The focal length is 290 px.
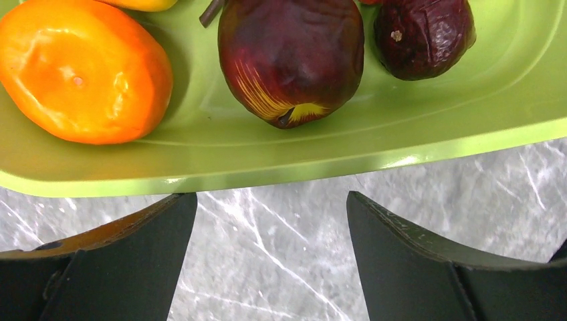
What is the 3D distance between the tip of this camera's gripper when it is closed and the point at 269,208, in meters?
0.077

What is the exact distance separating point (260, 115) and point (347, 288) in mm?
174

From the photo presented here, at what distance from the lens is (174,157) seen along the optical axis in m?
0.153

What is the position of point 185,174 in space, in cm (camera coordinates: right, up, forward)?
(-4.3, -0.5, 12.8)

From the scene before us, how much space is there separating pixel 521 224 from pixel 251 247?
215 millimetres

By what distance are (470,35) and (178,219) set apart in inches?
6.84

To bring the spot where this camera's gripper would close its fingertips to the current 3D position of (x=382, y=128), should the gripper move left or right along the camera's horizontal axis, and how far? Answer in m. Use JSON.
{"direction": "right", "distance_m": 0.064}

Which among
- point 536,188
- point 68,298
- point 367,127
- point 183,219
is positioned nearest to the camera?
point 68,298

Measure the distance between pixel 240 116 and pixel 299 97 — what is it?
0.064 metres

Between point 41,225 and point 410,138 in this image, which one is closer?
point 410,138

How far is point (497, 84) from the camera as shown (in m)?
0.177

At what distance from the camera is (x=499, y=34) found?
0.181 metres

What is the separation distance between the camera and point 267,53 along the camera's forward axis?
0.413ft

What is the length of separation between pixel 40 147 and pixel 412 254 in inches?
6.88

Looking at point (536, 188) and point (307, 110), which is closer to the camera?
point (307, 110)

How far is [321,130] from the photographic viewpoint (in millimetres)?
173

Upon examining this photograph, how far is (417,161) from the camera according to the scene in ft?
0.407

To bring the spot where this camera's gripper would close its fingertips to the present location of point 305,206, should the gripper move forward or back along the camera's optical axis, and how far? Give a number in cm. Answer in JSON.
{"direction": "forward", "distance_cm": 7.4}

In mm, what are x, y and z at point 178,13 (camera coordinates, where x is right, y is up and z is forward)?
(-65, 92, 178)

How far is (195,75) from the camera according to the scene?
7.27 inches

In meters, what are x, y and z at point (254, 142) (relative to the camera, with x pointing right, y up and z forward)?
(-0.017, 0.011, 0.169)

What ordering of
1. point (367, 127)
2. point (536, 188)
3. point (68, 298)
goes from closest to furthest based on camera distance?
1. point (68, 298)
2. point (367, 127)
3. point (536, 188)

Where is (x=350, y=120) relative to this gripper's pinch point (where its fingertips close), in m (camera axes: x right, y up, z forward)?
(0.048, 0.043, 0.029)

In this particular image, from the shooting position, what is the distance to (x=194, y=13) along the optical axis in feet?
0.583

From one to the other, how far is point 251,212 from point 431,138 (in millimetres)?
141

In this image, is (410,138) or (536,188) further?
(536,188)

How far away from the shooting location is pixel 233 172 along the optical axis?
0.125 metres
